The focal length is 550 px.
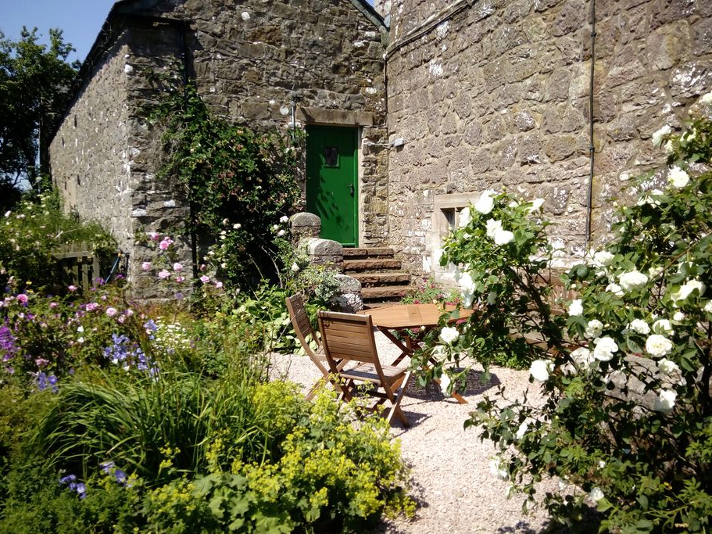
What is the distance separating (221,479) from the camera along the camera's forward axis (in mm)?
2478

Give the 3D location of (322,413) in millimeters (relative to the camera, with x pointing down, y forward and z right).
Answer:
(820, 3052, -187)

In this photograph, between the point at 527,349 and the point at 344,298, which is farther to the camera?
the point at 344,298

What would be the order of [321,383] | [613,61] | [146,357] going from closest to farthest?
[146,357] < [321,383] < [613,61]

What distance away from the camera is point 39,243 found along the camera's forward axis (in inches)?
275

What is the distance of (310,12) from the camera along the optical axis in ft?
27.8

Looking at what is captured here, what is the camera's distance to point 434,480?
3300 mm

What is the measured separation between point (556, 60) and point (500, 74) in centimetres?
86

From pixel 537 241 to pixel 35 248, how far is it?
265 inches

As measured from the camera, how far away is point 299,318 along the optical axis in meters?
4.65

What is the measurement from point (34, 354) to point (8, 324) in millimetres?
387

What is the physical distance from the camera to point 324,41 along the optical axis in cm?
860

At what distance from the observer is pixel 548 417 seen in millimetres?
2404

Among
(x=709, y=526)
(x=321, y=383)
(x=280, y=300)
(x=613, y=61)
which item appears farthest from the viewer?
(x=280, y=300)

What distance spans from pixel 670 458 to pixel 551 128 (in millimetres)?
4307

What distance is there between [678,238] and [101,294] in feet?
14.6

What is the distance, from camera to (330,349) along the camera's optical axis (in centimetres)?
417

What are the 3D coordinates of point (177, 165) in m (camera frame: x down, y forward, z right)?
(-1.38, 7.46, -2.44)

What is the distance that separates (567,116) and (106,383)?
4994 millimetres

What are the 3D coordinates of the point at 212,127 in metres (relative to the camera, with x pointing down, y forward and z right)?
(-1.95, 7.64, -2.01)

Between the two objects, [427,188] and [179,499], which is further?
[427,188]

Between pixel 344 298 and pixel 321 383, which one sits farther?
pixel 344 298

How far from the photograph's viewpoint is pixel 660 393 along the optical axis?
2.03 metres
